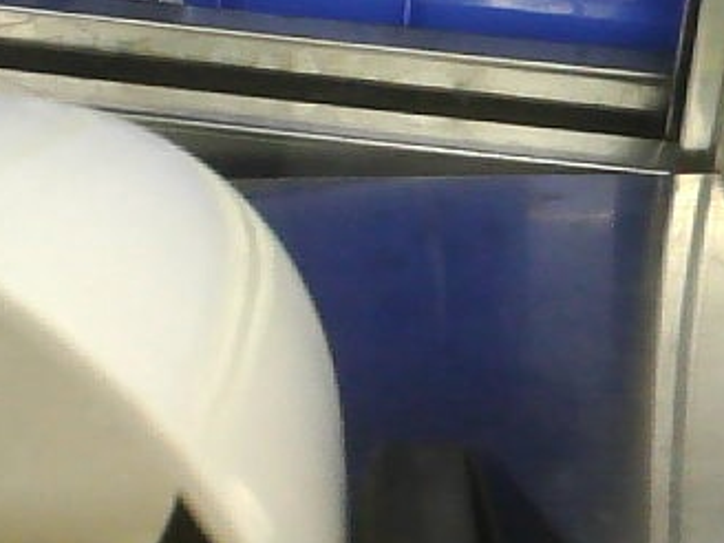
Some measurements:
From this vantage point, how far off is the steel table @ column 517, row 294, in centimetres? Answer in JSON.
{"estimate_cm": 45.6}
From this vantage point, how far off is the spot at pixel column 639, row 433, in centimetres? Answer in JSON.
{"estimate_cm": 39.6}
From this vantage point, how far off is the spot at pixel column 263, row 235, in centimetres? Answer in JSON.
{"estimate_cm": 12.6}
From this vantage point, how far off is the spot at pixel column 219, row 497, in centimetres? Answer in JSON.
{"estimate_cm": 8.1}
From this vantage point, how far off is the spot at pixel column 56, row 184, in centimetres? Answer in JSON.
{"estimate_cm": 9.8}
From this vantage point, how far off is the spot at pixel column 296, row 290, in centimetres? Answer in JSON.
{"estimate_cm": 12.1}
